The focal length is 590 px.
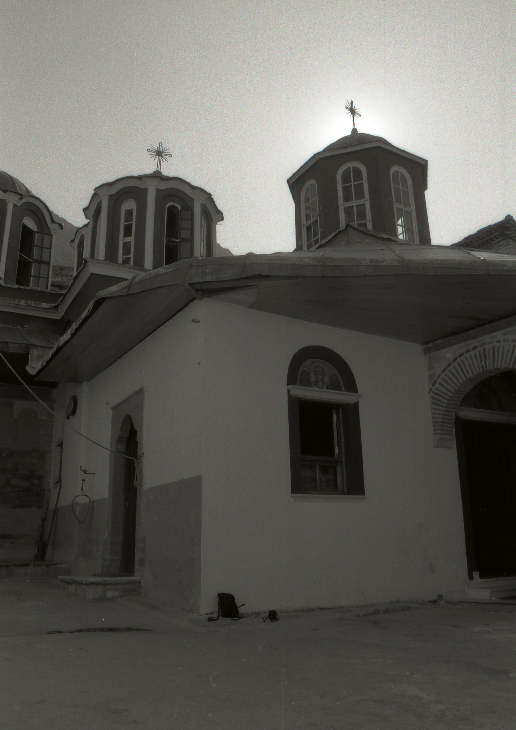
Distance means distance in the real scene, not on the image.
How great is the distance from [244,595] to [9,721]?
341 centimetres

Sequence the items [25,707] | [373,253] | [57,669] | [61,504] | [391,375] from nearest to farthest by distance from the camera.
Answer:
[25,707], [57,669], [373,253], [391,375], [61,504]

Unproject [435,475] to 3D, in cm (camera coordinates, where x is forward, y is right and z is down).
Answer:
(750, 227, 141)

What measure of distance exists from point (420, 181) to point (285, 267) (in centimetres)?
775

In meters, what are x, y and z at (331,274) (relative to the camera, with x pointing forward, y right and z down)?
(5.51, 0.69, -0.85)

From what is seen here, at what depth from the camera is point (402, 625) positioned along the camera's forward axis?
5.27 meters

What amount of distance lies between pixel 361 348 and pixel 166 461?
2.77 m

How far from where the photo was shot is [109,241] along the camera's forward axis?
42.0 feet

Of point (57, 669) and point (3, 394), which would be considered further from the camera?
point (3, 394)

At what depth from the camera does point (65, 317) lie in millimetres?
12268

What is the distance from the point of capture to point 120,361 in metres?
8.73

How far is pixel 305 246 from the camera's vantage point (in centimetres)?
1202

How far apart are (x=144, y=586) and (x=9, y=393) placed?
21.7 feet

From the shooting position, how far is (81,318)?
7.13m

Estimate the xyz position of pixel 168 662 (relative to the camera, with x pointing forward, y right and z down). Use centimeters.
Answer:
(374, -57, 190)

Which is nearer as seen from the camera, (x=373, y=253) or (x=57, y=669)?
(x=57, y=669)

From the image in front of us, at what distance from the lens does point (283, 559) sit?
237 inches

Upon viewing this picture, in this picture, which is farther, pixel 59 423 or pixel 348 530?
pixel 59 423

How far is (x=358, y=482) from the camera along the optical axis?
268 inches

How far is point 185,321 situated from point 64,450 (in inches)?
225

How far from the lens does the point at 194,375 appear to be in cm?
624

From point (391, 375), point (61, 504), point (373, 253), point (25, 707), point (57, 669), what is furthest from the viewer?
point (61, 504)

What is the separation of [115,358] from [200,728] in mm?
6855
